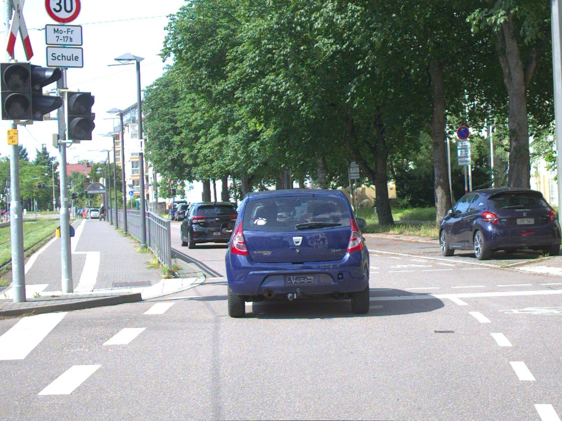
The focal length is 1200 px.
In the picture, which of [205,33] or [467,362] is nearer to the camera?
[467,362]

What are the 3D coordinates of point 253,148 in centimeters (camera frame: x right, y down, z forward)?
(-155, -348, 6828)

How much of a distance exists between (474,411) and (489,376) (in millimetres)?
1457

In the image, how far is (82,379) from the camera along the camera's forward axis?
9964 mm

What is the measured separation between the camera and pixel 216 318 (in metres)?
14.7

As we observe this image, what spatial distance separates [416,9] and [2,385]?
28230 mm

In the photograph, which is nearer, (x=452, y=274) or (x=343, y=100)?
(x=452, y=274)

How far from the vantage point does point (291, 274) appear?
13583mm

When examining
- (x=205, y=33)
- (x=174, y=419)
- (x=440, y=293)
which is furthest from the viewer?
(x=205, y=33)

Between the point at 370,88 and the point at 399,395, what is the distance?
107 feet

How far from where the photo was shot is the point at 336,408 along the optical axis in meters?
8.53

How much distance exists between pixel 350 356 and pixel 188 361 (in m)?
1.49

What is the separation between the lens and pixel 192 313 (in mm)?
14998

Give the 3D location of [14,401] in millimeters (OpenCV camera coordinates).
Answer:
(-1977, 1414, 8980)

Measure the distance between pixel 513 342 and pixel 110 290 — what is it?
8.82 m

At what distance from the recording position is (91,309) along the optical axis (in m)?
15.8

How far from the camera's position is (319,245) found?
13555mm

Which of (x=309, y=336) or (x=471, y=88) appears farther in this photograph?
(x=471, y=88)

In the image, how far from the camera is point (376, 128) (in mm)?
48228

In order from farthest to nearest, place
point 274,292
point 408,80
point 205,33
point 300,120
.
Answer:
1. point 300,120
2. point 205,33
3. point 408,80
4. point 274,292

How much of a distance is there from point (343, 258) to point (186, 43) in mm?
32753

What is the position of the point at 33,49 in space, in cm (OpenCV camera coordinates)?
(-326, -212, 1594)

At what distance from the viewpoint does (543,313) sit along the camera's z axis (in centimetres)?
1414
